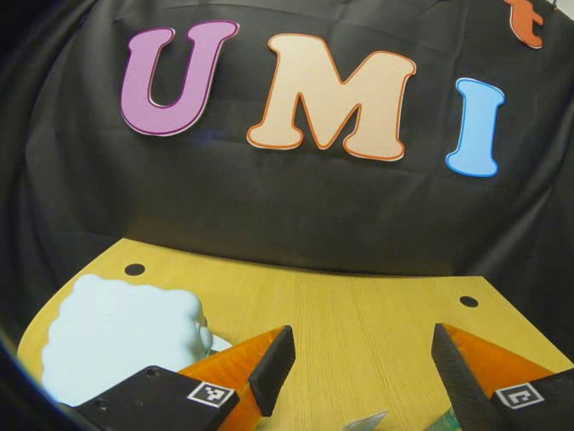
Comparing the tabletop @ 351,327 with the spot at 340,184, the object at greater depth is the spot at 340,184.
From where the picture was taken, the spot at 268,89 is about 20.3 in away.
Between the spot at 250,33 and the spot at 299,405, the one that comes first in depth is the spot at 299,405.
The segment joining the spot at 362,115 and the tabletop @ 351,327 has a length of 19.4 in.
From the viewpoint of this photo, the spot at 504,155 is 20.0 in away.
As far as I can tell, the spot at 362,115 is 20.5 in from the camera.
The spot at 513,182 is at a depth of 20.6 in.
A straight line from the spot at 504,155 to the spot at 340,184 would be 17.3 in long.
